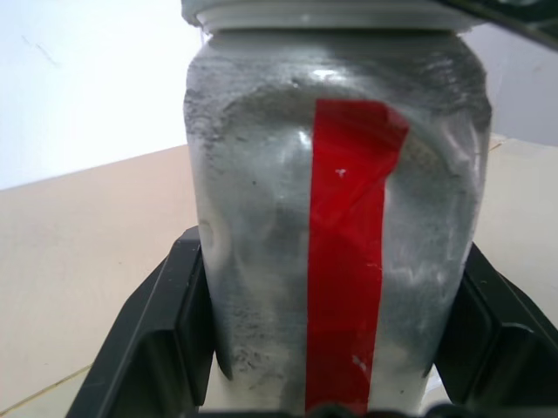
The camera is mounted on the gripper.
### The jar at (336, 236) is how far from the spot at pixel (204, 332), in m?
0.034m or so.

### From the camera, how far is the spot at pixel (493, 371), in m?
Its depth is about 0.061m.

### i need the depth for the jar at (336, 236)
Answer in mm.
Somewhere near 55mm.

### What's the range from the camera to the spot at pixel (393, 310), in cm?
Roughly 5.9cm.

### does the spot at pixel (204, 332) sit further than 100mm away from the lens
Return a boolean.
False

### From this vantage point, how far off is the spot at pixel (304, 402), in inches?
The camera is 2.6in from the spot at pixel (304, 402).

